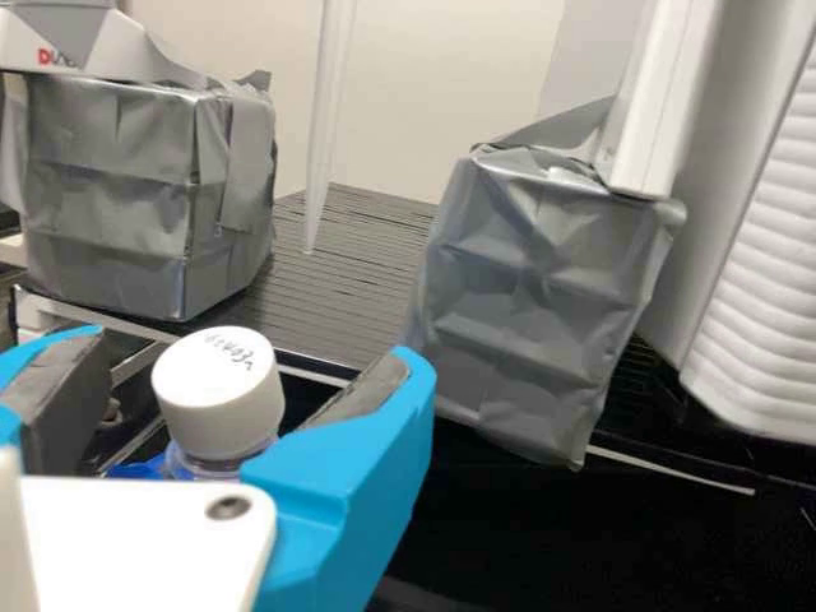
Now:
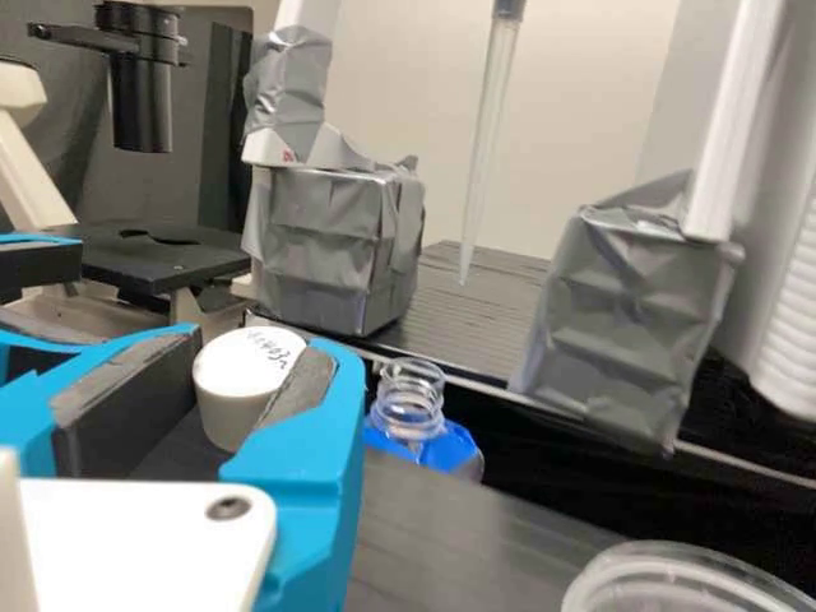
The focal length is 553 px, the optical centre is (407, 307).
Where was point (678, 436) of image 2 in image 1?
[589, 443]
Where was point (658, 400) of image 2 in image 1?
[567, 406]
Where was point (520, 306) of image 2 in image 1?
[408, 266]
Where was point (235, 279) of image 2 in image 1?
[4, 240]
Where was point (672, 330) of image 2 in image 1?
[589, 317]
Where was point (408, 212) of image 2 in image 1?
[248, 146]
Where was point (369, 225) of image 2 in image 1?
[178, 164]
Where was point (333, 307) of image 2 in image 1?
[137, 283]
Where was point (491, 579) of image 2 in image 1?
out of view
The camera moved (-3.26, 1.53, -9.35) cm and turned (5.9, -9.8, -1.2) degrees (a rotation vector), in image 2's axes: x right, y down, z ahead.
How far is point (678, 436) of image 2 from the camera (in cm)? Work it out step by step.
Same point in image 1: (589, 443)
Lens distortion: small
Corrected for the turn = (589, 443) rotated by (-5.9, 9.8, 1.2) degrees = (706, 524)
Parallax in y = 524 - 436 = 88 px
Pixels from centre = 524 - 307 = 217 px
Depth = (focal length * move down - pixels from centre * move ahead) / parallax = (553 * 1.53 - 217 * (-9.35)) / 88 = (846.09 - (-2028.95)) / 88 = 2875.04 / 88 = 32.7 cm
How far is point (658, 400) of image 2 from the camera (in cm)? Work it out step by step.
Same point in image 1: (567, 406)
Lens distortion: small
Corrected for the turn = (567, 406) rotated by (-5.9, 9.8, 1.2) degrees = (679, 480)
Parallax in y = 480 - 400 = 80 px
Pixels from centre = 480 - 307 = 173 px
Depth = (focal length * move down - pixels from centre * move ahead) / parallax = (553 * 1.53 - 173 * (-9.35)) / 80 = (846.09 - (-1617.55)) / 80 = 2463.64 / 80 = 30.8 cm
